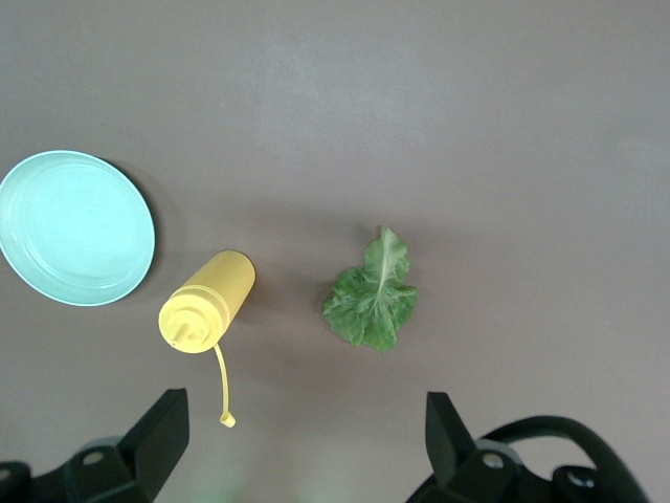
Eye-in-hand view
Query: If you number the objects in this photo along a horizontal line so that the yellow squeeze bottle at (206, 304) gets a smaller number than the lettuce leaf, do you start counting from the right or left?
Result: Left
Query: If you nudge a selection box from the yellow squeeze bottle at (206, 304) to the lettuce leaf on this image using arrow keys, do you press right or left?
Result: Right
